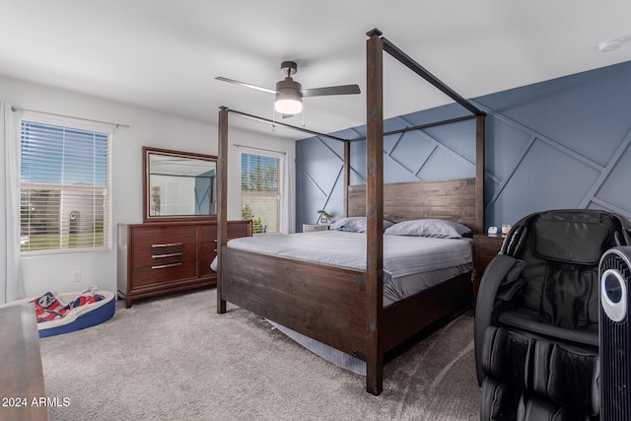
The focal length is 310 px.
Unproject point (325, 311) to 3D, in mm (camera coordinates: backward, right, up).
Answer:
(-2113, 71, -686)

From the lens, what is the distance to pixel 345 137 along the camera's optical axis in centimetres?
509

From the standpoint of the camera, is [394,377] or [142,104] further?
[142,104]

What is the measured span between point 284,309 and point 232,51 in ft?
7.02

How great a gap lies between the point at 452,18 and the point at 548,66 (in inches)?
55.7

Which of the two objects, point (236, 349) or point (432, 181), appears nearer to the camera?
point (236, 349)

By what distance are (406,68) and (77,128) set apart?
12.1 feet

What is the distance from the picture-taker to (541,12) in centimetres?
206

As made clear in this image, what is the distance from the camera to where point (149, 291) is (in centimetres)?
359

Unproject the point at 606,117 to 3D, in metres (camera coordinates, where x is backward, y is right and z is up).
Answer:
(-2.85, 2.68, 0.85)

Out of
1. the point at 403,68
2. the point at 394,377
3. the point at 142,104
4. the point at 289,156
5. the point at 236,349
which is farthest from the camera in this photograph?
the point at 289,156

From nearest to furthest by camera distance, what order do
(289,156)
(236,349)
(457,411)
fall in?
(457,411)
(236,349)
(289,156)

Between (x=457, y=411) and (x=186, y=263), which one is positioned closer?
(x=457, y=411)

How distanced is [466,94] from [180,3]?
3.05 metres

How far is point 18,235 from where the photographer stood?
3160 mm

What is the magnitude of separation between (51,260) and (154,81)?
2.26 metres

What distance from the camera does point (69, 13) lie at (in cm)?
206

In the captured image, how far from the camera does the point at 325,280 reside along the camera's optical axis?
2.11 m

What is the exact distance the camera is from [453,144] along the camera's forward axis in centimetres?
382

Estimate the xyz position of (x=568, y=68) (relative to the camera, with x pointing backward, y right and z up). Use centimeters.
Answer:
(-289, 236, 132)

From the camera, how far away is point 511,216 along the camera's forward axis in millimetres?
3385

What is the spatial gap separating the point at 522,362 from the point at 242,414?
4.65 feet

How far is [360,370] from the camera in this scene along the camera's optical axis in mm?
2059
